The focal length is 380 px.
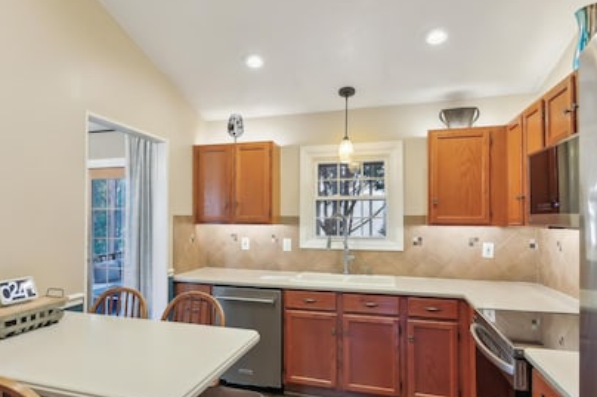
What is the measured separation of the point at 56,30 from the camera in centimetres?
219

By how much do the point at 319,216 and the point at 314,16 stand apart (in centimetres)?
177

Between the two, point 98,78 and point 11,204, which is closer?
point 11,204

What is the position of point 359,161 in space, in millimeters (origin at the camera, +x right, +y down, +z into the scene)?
(546, -335, 3678)

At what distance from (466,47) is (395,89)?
2.11 feet

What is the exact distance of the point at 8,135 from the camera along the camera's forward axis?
1.88 m

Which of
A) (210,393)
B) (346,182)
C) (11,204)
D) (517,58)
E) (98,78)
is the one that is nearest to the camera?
(210,393)

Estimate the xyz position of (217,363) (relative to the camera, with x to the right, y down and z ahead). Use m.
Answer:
(-0.30, 0.60, 1.35)

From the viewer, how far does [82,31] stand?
238 cm

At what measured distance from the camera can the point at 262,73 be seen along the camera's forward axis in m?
3.26

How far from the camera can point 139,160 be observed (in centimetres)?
325

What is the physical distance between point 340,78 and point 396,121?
27.3 inches

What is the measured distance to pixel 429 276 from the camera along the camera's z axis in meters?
3.51

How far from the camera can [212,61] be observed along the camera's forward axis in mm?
3144

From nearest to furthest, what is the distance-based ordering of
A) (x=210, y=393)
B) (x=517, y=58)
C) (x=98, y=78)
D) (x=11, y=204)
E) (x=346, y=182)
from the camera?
1. (x=210, y=393)
2. (x=11, y=204)
3. (x=98, y=78)
4. (x=517, y=58)
5. (x=346, y=182)

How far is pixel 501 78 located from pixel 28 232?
3490 mm

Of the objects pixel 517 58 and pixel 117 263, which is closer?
pixel 517 58

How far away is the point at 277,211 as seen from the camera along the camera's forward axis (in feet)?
12.4

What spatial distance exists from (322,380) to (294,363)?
25cm

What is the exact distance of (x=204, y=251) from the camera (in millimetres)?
3995

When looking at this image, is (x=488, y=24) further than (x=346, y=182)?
No

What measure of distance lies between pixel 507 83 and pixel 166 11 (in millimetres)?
2674

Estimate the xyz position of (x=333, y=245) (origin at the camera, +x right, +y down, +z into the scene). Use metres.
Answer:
(0.31, 0.46, 3.69)
